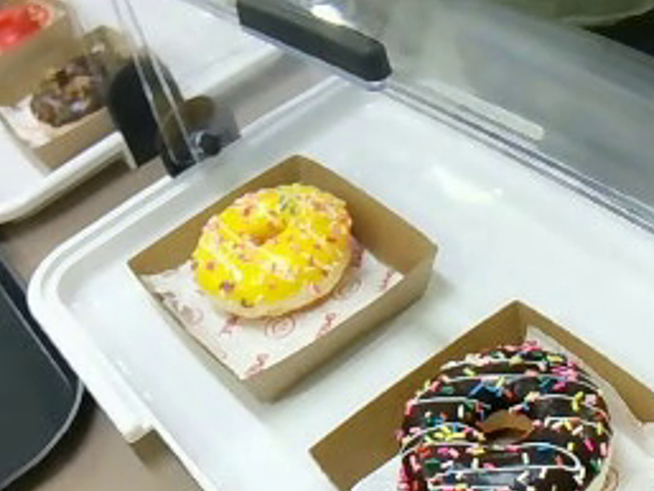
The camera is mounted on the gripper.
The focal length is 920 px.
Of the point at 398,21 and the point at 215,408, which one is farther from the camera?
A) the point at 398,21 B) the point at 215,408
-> B
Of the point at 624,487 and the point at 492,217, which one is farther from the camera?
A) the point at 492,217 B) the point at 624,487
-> A
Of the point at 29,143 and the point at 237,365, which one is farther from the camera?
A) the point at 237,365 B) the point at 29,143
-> B
